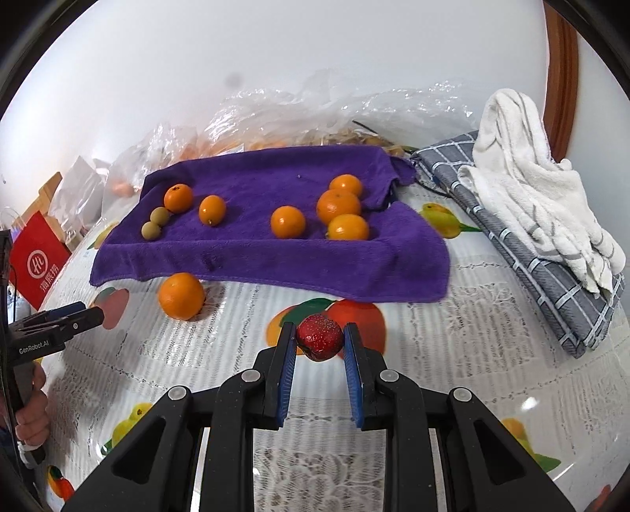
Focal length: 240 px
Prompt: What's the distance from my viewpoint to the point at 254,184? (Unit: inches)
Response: Around 12.2 in.

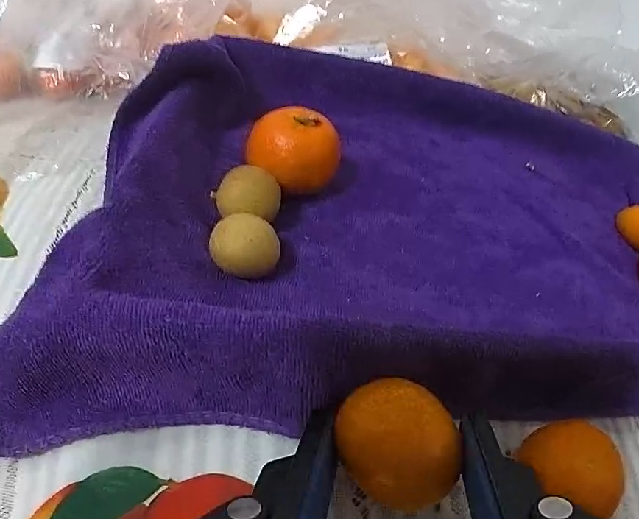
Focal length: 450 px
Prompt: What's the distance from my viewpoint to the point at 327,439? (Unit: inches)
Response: Around 4.0 in.

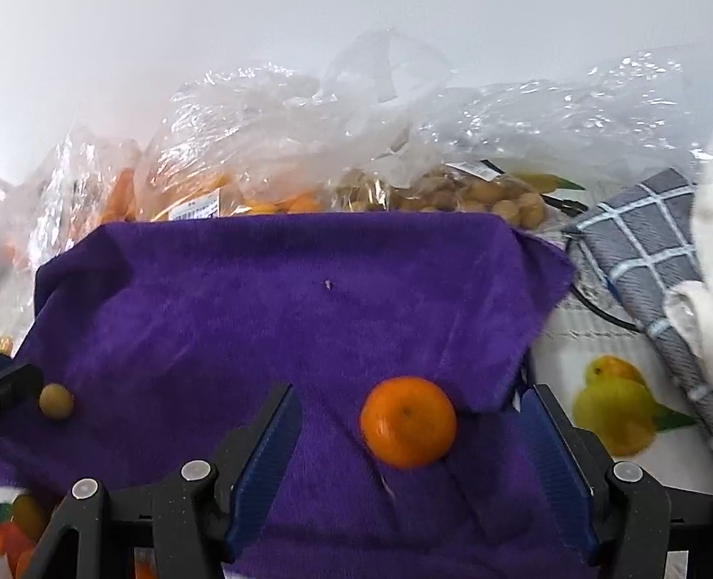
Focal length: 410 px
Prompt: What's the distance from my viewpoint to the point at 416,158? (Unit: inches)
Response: Around 10.6 in.

